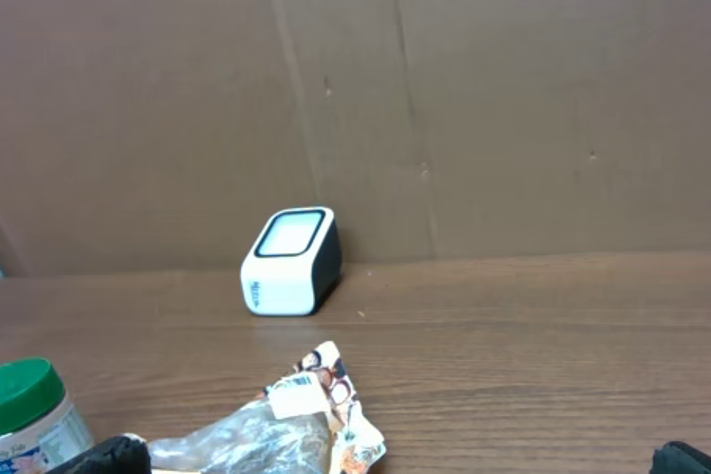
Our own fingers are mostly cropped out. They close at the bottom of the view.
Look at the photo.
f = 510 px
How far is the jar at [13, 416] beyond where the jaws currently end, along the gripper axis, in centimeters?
19.6 centimeters from the fingertips.
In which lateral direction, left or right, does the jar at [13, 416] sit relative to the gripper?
Should be left.
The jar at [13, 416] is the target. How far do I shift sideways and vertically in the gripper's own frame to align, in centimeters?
The gripper should go 26.9 centimeters to the left and 15.4 centimeters down.
